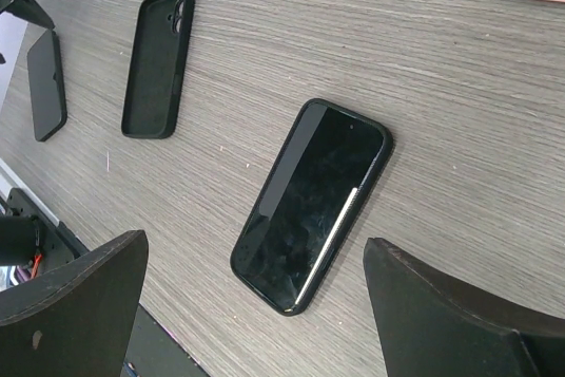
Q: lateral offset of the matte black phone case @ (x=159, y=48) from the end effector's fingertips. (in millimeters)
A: Left 103 mm.
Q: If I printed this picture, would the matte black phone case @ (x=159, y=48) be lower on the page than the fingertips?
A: No.
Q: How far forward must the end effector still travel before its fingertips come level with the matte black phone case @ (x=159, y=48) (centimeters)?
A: 30.6 cm.
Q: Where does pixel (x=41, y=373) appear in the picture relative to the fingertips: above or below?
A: Below.
